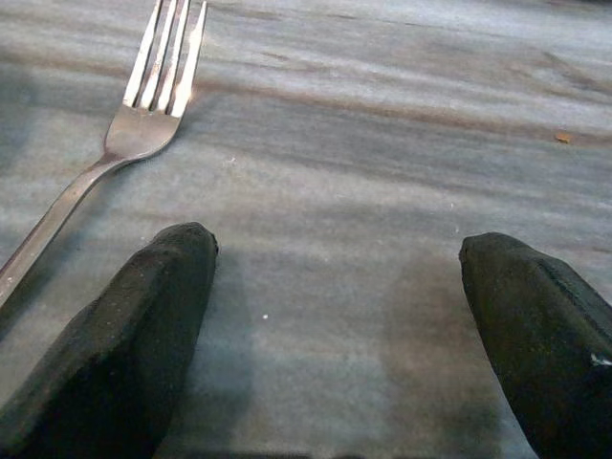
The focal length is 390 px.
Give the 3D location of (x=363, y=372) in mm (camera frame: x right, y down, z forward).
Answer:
(13, 34, 88)

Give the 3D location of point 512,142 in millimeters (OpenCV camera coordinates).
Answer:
(76, -30, 142)

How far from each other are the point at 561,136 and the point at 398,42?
8.2cm

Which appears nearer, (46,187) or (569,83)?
(46,187)

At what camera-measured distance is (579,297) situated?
0.216 ft

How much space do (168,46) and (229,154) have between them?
0.228ft

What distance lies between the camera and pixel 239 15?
18.1cm

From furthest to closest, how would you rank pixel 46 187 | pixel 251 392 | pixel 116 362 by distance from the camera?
pixel 46 187 > pixel 251 392 > pixel 116 362

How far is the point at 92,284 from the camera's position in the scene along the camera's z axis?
0.294 ft

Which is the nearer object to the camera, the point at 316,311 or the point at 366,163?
the point at 316,311

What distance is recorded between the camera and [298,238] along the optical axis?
106 millimetres

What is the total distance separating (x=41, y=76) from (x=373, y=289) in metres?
0.136

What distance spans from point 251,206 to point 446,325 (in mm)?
60

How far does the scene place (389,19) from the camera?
196 millimetres

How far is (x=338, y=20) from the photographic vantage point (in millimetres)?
189

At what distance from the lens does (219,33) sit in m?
0.169

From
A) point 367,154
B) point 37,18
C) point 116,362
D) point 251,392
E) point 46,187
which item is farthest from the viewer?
point 37,18

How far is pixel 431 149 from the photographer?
0.437ft

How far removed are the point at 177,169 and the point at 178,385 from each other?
2.49 inches

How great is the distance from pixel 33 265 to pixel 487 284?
0.105 m

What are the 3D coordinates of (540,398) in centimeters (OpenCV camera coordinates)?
(4.1, 3.0, 6.7)

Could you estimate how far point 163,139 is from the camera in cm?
12.3

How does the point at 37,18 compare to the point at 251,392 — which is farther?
the point at 37,18
